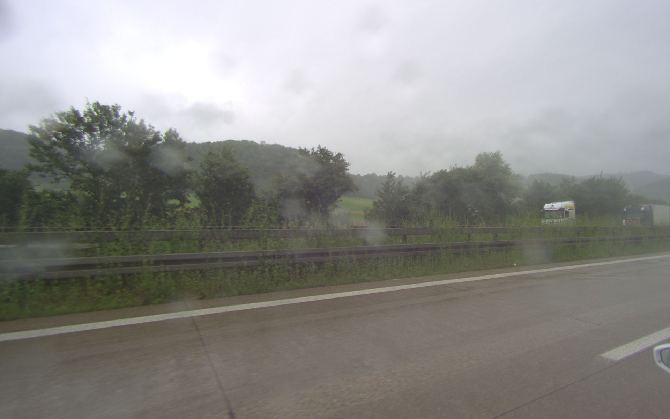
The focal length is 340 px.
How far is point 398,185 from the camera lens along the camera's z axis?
3876 centimetres

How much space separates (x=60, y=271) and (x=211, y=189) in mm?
23996

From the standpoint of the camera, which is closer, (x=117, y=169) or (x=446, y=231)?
(x=446, y=231)

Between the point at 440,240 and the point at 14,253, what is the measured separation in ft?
29.4

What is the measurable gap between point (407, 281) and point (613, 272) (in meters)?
5.70

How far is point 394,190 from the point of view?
41.2 metres

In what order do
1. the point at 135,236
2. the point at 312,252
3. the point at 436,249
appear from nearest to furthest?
the point at 135,236 < the point at 312,252 < the point at 436,249

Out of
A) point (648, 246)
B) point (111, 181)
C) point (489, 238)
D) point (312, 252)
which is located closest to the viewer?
point (312, 252)

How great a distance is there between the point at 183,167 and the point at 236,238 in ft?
74.6

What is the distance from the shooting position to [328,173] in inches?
1317

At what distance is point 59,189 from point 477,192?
1748 inches

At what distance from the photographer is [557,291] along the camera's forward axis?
21.8ft

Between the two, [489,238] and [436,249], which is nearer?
[436,249]

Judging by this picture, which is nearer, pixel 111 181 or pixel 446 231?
pixel 446 231

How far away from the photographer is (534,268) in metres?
9.65

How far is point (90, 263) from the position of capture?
224 inches

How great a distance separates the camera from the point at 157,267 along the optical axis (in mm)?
6050

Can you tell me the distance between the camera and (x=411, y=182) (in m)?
46.3

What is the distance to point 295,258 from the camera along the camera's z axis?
7.41m

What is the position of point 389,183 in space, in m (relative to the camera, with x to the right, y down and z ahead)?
(5.93, -3.08, 38.91)

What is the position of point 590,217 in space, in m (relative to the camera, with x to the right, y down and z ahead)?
(11.33, 0.23, 15.36)

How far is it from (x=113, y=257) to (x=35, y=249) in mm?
1319

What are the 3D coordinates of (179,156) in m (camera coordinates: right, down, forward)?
(-12.95, -4.38, 28.07)
